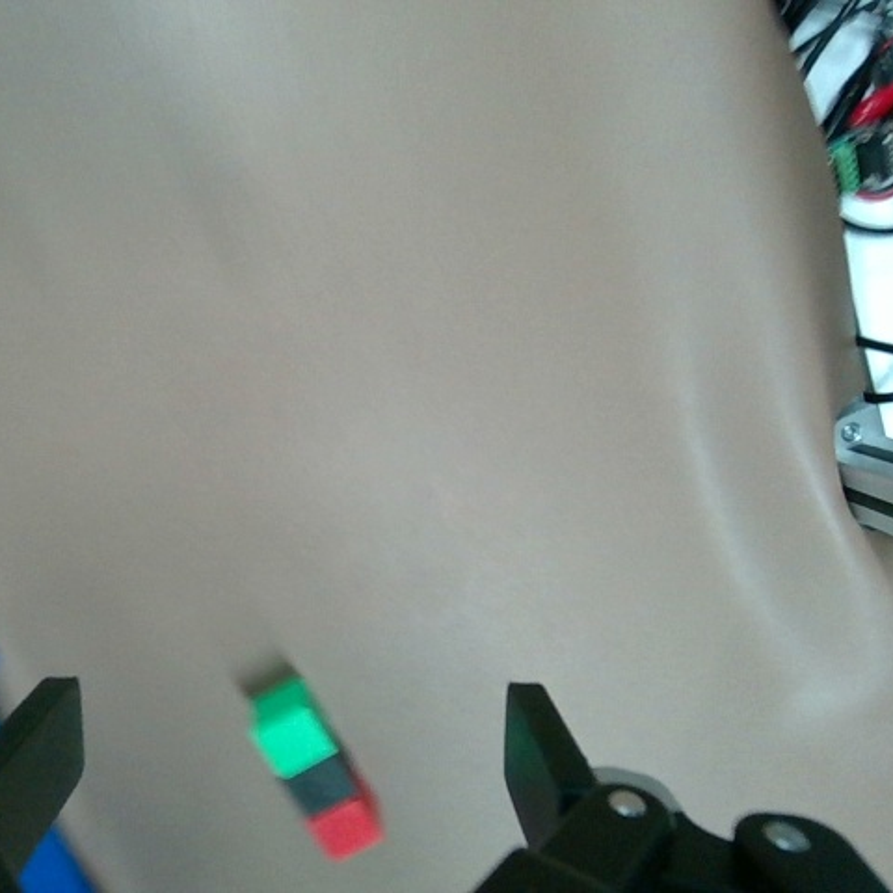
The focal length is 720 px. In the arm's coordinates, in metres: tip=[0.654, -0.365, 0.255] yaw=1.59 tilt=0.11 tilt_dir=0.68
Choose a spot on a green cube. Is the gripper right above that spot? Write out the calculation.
Green cube: at (293, 728)
Where the gripper would land: (294, 484)
Offset right in the image ≈ -0.006 m
Offset up in the image ≈ -0.143 m
Image right, in the arm's axes = (cos(yaw), sin(yaw)) = (cos(1.59), sin(1.59)) = (-0.019, 1.000)
Image up, in the arm's axes = (-sin(yaw), cos(yaw)) = (-1.000, -0.019)
Move = offset right × image right + offset up × image up = -0.006 × (-0.019, 1.000) + (-0.143) × (-1.000, -0.019) = (0.143, -0.003) m
New position = tip + move = (0.654, -0.365) + (0.143, -0.003) = (0.797, -0.368) m
Length of the move = √(0.143² + (-0.003)²) = 0.143 m
Lined up (within 0.02 m)? 0.143 ≥ 0.02, so no
